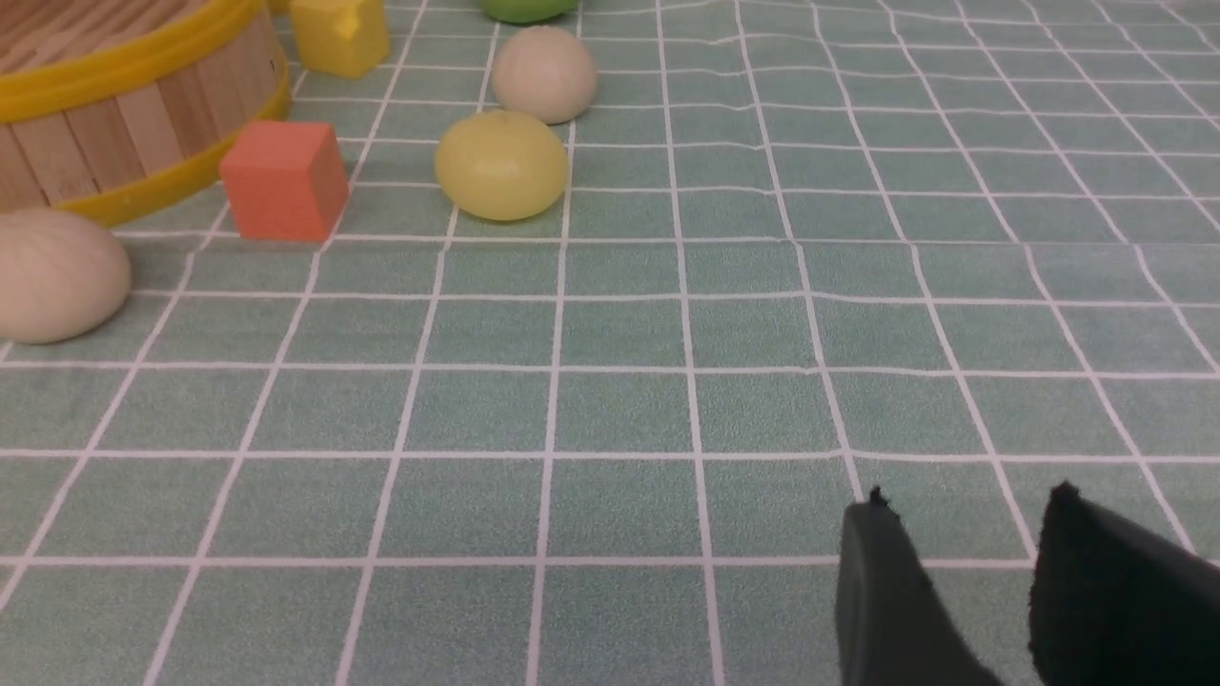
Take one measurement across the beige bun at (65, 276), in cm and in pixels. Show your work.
Physical size ≈ 4.6 cm
Edges: (65, 211), (65, 339)
Apparent size = 339 - 211 = 128 px
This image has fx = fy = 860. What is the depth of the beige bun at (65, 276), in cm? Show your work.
Depth = focal length · physical size / apparent size = 860 · 4.6 / 128 = 30.9 cm
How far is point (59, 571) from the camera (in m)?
0.25
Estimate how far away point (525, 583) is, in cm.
24.5
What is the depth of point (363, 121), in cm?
43.4
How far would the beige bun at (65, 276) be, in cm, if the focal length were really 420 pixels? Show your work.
Depth = focal length · physical size / apparent size = 420 · 4.6 / 128 = 15.1 cm
